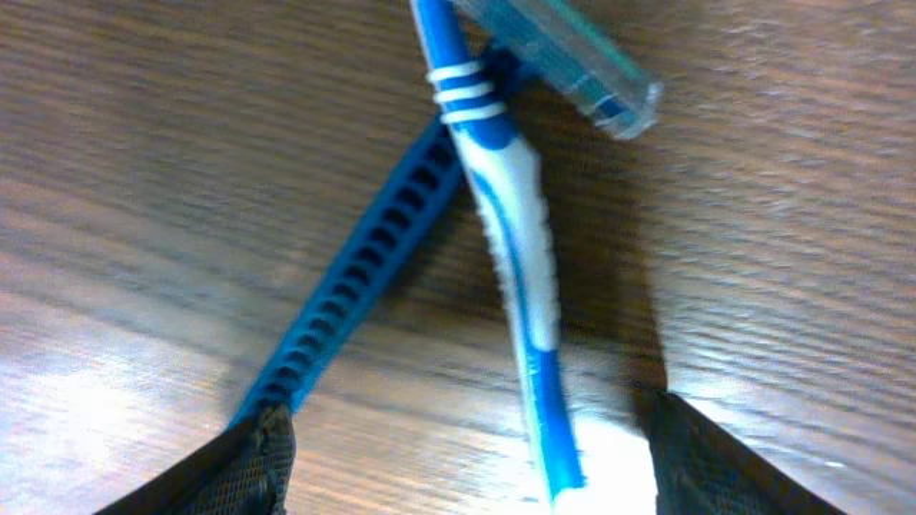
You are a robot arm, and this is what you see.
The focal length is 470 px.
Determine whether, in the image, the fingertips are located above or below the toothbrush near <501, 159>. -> Below.
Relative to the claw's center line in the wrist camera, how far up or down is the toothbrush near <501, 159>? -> Up 53 mm.
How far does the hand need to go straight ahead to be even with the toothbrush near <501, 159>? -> ~7 mm.
